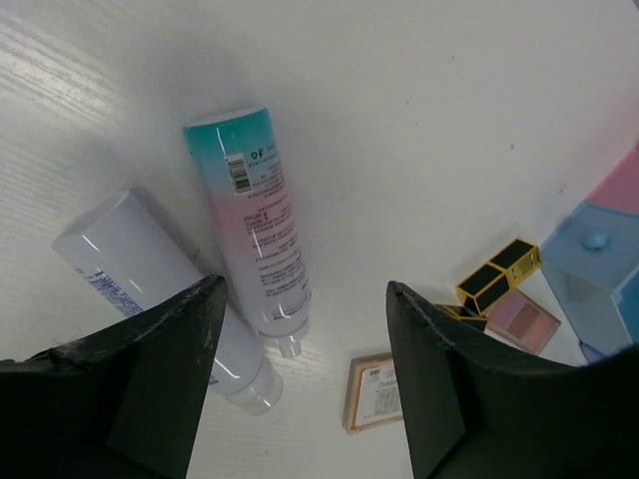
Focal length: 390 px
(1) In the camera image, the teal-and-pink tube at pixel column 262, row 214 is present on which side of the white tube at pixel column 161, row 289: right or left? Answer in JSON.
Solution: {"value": "right"}
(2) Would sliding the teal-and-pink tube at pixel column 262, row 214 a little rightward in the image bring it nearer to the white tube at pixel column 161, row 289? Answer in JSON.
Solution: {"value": "no"}
